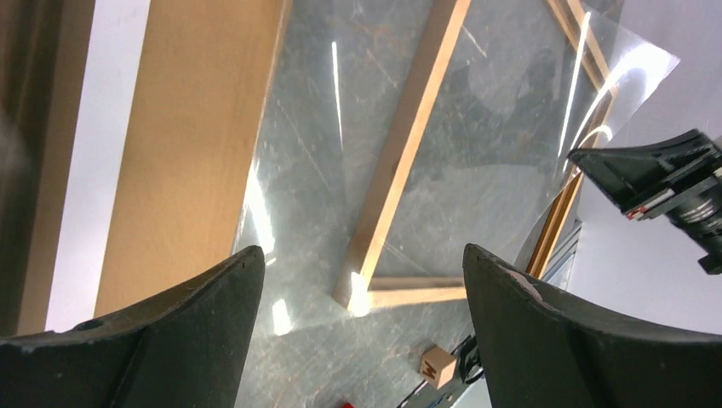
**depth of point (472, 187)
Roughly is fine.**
~384 mm

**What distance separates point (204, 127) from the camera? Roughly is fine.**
~178 mm

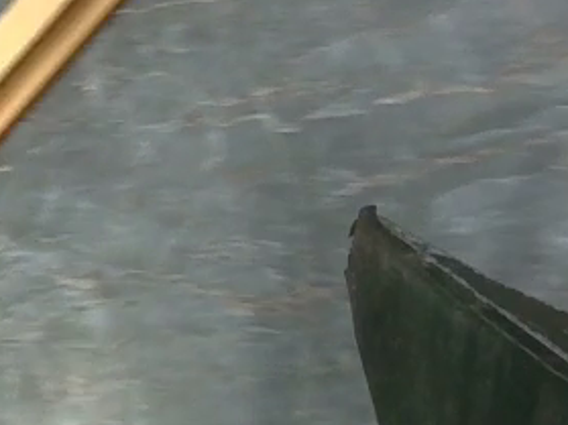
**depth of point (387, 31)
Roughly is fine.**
~267 mm

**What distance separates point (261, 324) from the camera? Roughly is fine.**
~255 mm

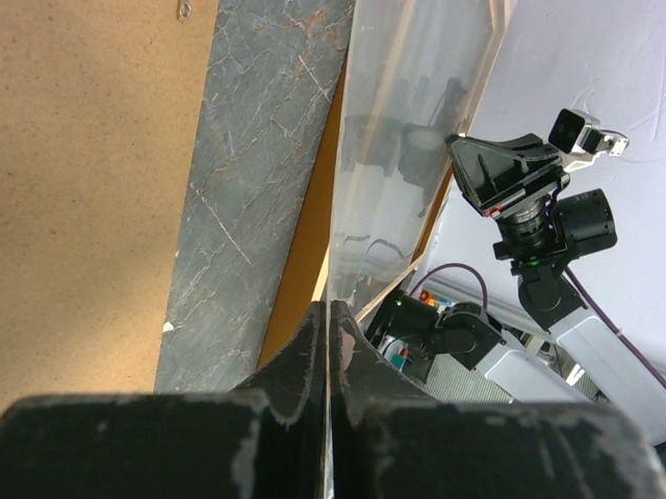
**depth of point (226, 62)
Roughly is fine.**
~140 mm

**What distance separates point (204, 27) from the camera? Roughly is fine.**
~118 mm

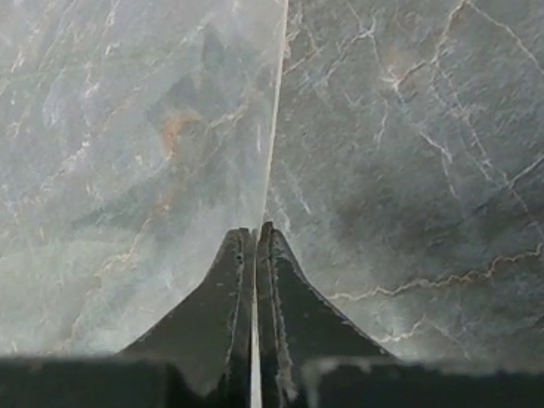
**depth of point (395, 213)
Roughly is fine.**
~155 mm

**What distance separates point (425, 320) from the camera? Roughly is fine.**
~151 mm

